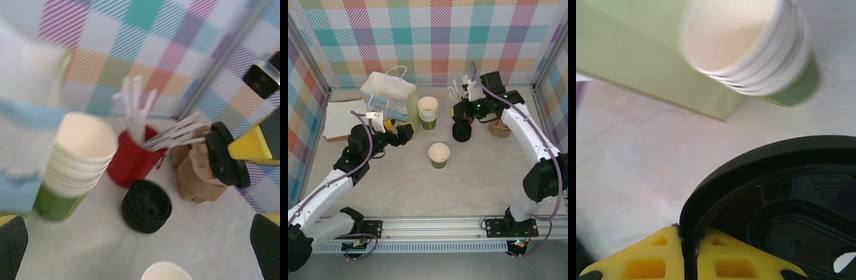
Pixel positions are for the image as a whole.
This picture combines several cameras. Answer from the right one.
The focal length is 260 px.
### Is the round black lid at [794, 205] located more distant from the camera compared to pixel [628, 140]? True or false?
False

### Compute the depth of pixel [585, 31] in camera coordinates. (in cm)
18.6 centimeters

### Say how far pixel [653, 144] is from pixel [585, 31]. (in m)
0.302 meters

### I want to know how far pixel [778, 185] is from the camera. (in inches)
3.4 inches

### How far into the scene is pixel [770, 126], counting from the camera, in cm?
35.3 centimeters

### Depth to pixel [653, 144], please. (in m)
0.473 meters

